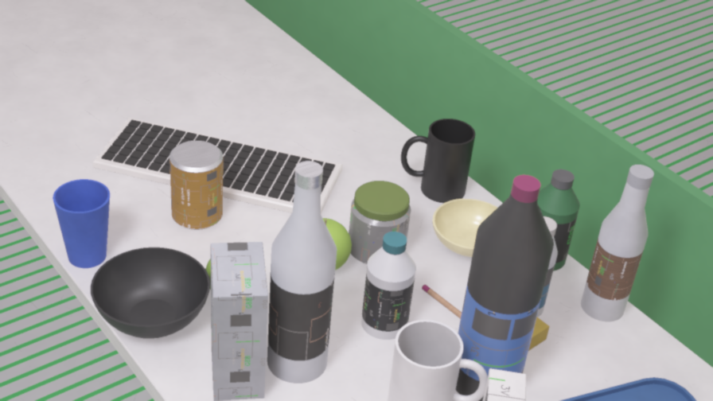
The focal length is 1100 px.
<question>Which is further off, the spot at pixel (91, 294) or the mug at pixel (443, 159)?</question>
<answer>the mug at pixel (443, 159)</answer>
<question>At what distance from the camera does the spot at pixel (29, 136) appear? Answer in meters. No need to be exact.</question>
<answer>approximately 1.7 m</answer>
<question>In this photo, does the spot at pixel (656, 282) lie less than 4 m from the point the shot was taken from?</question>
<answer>yes</answer>
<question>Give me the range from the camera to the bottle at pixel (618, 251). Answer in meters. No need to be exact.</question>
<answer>approximately 1.4 m</answer>
